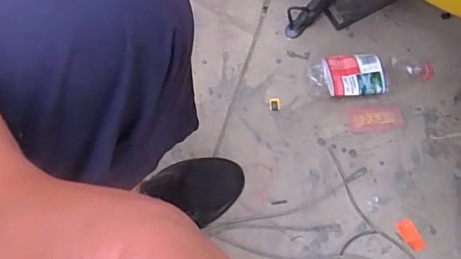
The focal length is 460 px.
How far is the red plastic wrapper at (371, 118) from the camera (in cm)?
76.8
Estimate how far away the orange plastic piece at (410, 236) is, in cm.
70.4
